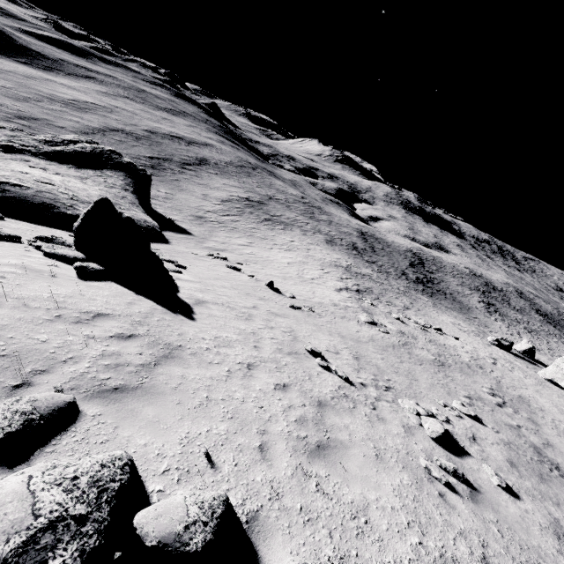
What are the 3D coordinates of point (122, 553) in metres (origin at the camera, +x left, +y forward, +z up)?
(1.72, 3.03, -2.92)

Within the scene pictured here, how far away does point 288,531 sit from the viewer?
3.96 m

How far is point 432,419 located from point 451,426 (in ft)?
4.88

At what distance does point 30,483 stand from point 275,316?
10.7 metres

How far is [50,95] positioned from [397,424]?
93473 mm

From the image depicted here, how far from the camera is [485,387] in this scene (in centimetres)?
1623

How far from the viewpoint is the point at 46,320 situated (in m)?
6.14

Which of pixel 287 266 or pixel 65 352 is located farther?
pixel 287 266

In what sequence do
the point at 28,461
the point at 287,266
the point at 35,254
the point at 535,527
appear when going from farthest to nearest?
the point at 287,266 → the point at 35,254 → the point at 535,527 → the point at 28,461

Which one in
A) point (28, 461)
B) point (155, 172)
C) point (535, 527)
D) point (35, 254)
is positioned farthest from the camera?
point (155, 172)

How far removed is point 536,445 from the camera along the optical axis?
11.7 meters

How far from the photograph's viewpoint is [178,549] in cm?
301

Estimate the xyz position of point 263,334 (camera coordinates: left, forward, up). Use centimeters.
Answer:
(69, 1073, -200)

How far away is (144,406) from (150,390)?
1.44 feet

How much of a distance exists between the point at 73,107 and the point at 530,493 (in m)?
90.0

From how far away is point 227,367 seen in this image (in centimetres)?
740

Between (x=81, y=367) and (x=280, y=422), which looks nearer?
(x=81, y=367)

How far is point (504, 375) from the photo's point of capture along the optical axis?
66.7ft

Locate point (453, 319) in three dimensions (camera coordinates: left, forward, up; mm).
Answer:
(-25927, 42656, -5665)

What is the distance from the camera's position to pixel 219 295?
43.8ft

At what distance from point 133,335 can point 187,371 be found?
1734 mm

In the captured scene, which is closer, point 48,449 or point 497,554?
point 48,449

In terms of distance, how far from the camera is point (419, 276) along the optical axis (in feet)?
207
